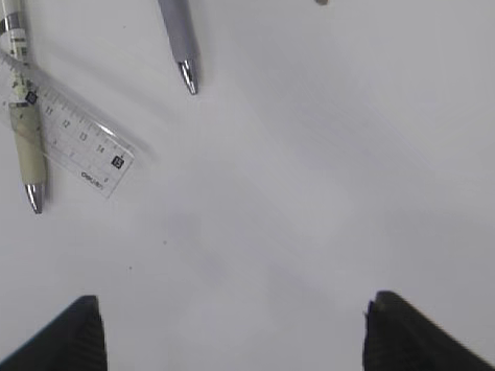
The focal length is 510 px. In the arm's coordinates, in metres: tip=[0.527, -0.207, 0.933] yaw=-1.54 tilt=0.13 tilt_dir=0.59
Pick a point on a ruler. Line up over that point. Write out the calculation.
Ruler: at (16, 101)
Where the gripper would land: (246, 164)
Error right in the picture ≈ -0.108 m
Error up in the picture ≈ 0.030 m
Picture right, in the arm's axes = (cos(yaw), sin(yaw)) = (cos(-1.54), sin(-1.54)) = (0.031, -1.000)
Picture up, in the arm's axes = (-sin(yaw), cos(yaw)) = (1.000, 0.031)
Move = error right * picture right + error up * picture up = -0.108 * (0.031, -1.000) + 0.030 * (1.000, 0.031) = (0.027, 0.109) m
Target = tip + move = (0.527, -0.207) + (0.027, 0.109) = (0.554, -0.098) m
Distance to move = sqrt(0.027^2 + 0.109^2) = 0.112 m
Lined up before moving (within 0.02 m)? 0.112 >= 0.02, so no
